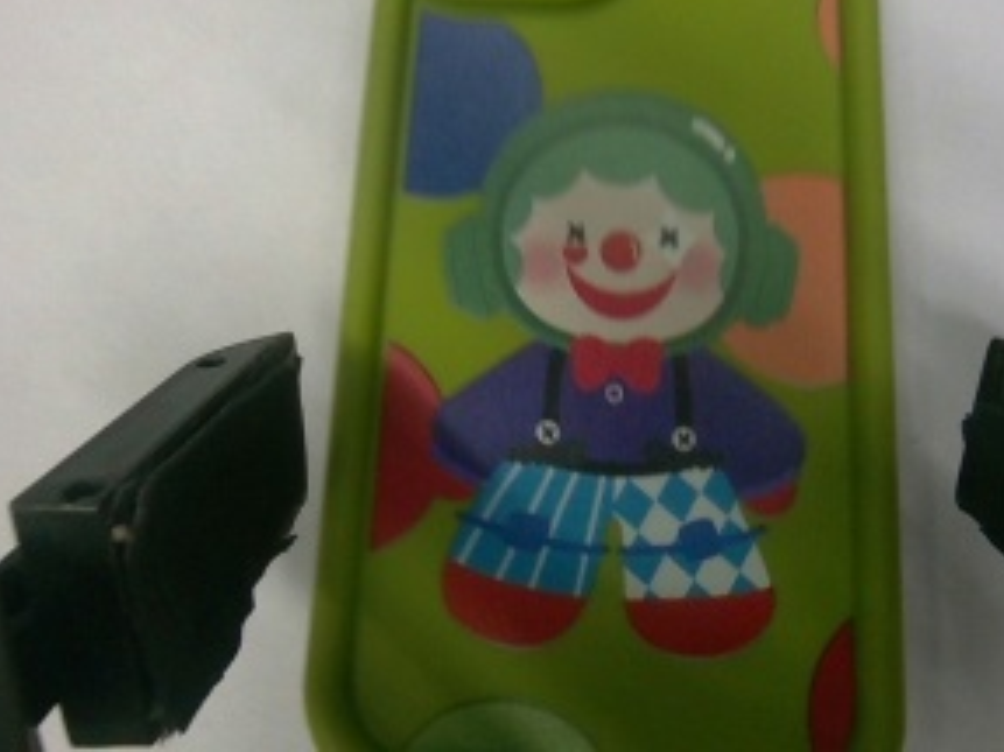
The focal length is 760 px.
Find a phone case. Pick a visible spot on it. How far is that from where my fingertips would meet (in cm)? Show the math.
Where the fingertips would meet: pixel (614, 389), depth ≈ 11.2 cm
Phone case: pixel (610, 582), depth ≈ 9.9 cm
Forward = object depth - fingertip depth = 9.9 - 11.2 = -1.3 cm
Right of the fingertips ≈ -0.2 cm
Down from the fingertips ≈ 2.4 cm
Straight-line distance = √(forward² + right² + down²) = √((-1.3)² + (-0.2)² + 2.4²) = 2.7 cm
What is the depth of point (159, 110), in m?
0.125
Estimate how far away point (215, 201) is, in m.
0.122
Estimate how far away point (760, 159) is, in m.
0.109
